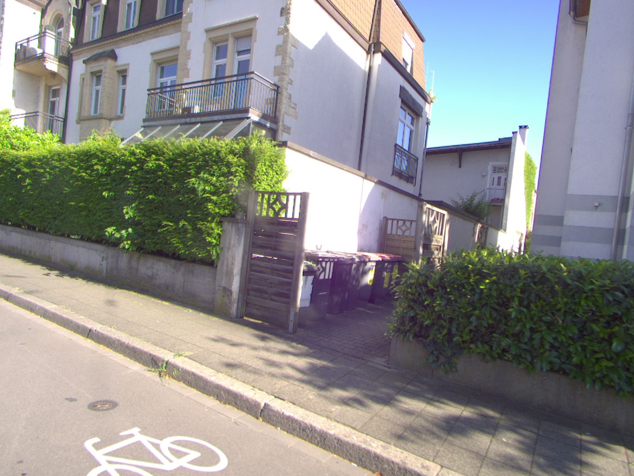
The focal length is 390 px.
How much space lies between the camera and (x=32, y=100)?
2160cm

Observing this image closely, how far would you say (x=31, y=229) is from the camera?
1063 centimetres

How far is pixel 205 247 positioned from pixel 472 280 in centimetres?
398

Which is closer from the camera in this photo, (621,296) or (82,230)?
(621,296)

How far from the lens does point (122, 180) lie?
7.37m

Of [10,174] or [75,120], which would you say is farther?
[75,120]

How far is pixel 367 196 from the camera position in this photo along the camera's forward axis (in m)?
8.89

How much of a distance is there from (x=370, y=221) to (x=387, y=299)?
70.4 inches

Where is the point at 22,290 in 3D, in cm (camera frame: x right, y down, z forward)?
(-475, 82, 656)

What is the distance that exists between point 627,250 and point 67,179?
10.9m

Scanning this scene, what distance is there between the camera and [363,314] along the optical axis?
23.5 feet

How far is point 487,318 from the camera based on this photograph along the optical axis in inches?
147

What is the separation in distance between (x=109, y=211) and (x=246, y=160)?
344 centimetres

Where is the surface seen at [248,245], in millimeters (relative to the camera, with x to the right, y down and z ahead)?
(-996, 106, 5792)

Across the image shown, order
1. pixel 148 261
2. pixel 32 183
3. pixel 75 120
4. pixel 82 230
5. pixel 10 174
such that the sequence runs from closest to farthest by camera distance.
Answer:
1. pixel 148 261
2. pixel 82 230
3. pixel 32 183
4. pixel 10 174
5. pixel 75 120

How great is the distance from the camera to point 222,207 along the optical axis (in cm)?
587

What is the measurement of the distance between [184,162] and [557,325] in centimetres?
553

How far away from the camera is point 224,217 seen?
601 cm

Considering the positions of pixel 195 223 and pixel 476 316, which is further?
pixel 195 223

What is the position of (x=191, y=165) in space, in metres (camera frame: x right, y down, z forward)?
(-1.95, -1.09, 6.25)

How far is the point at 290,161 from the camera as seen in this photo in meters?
6.57

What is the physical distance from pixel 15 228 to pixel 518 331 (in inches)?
464

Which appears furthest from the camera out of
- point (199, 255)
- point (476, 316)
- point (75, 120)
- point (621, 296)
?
point (75, 120)
